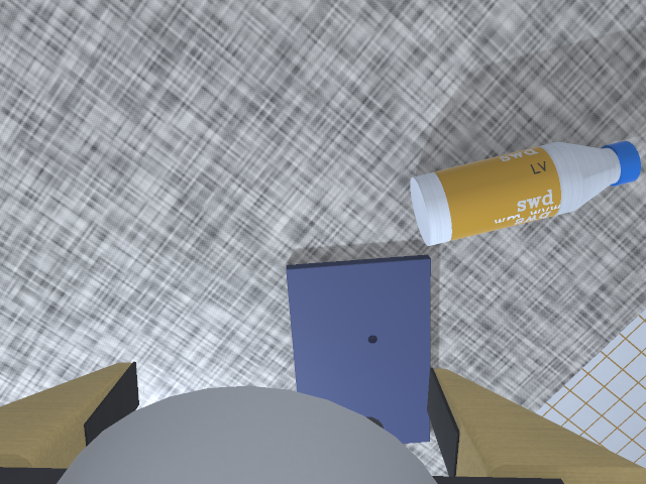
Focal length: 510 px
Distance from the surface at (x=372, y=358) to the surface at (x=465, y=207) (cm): 15.4
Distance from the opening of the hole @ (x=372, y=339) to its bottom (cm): 0.6
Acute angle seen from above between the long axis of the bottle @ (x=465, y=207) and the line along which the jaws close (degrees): 14
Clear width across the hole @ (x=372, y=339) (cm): 0.8
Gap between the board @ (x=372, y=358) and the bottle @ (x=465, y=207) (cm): 2.1
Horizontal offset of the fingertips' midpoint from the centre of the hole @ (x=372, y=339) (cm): 14.3
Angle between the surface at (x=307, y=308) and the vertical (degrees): 90
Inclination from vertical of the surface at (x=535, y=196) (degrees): 89
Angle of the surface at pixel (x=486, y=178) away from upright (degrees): 47
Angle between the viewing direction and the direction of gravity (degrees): 18
